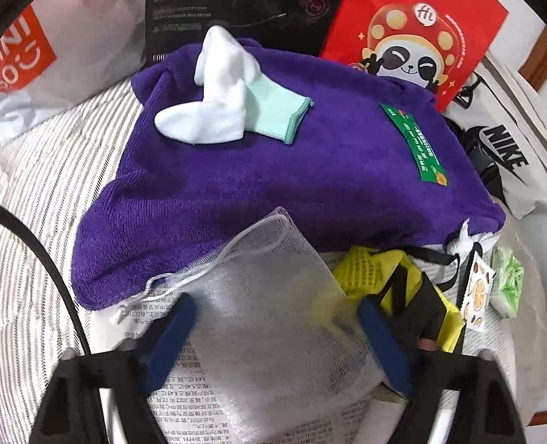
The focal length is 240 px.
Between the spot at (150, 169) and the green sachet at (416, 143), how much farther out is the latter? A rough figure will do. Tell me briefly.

My estimate is 118 mm.

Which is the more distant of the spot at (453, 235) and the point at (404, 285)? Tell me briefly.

The spot at (453, 235) is the farther one.

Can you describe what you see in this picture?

I see a folded purple cloth with a white and pale green cloth item and a green packet on it, surrounded by a clear plastic bag over printed paper, a yellow and black item, and other bags and packages, with gripper fingers at the bottom.

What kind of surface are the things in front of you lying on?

They are lying on a whitish surface with a ribbed, striped texture.

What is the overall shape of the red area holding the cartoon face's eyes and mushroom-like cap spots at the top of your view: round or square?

Round

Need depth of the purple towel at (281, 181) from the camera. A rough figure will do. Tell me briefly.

It's about 159 mm away.

